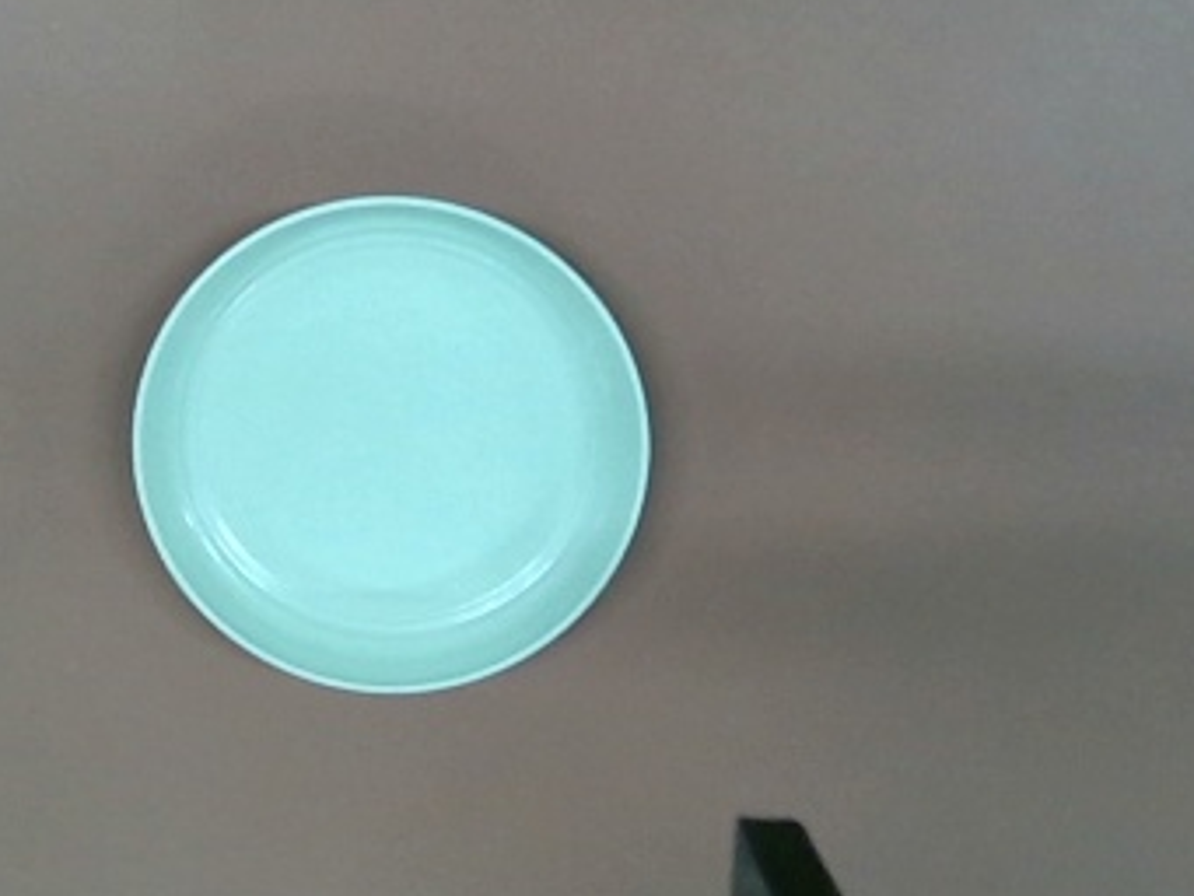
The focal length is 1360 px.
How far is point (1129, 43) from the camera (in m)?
0.512
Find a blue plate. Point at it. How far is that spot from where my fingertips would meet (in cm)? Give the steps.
Where the fingertips would meet: pixel (346, 848), depth ≈ 16.4 cm
Blue plate: pixel (393, 446), depth ≈ 54.1 cm
Forward = object depth - fingertip depth = 54.1 - 16.4 = 37.7 cm
Right of the fingertips ≈ -0.6 cm
Down from the fingertips ≈ -2.4 cm
Total distance = √(forward² + right² + down²) = √(37.7² + (-0.6)² + (-2.4)²) = 37.8 cm
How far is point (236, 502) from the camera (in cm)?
54.4
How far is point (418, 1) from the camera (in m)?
0.510
